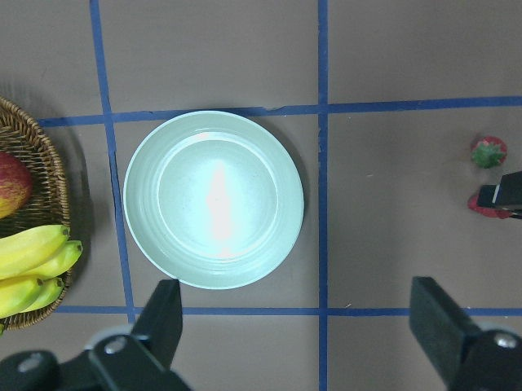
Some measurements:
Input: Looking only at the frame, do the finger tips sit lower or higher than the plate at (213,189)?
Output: lower
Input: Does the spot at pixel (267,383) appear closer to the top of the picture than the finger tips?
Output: no
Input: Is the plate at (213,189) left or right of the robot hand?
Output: left
